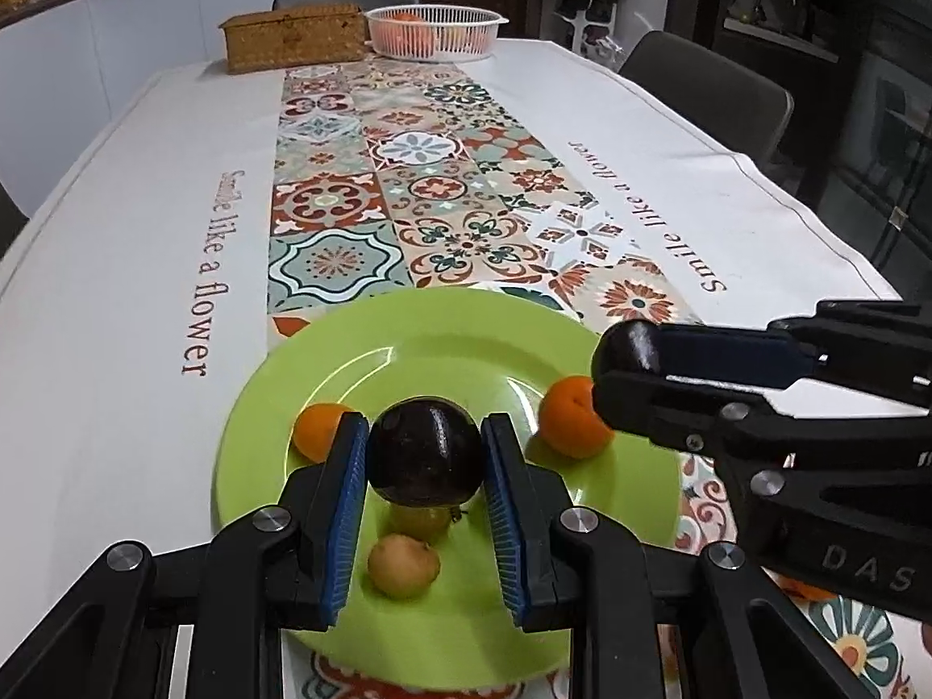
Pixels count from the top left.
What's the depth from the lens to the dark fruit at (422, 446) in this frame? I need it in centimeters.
Approx. 10.5 centimeters

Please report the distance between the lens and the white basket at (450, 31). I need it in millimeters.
Approx. 776 millimeters

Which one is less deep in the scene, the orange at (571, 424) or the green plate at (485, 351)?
The orange

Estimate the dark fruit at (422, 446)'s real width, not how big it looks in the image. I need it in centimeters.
Approx. 2.7 centimeters

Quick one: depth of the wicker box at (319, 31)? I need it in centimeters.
Approx. 76.6 centimeters

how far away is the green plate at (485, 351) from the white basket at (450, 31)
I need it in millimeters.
Approx. 706 millimeters

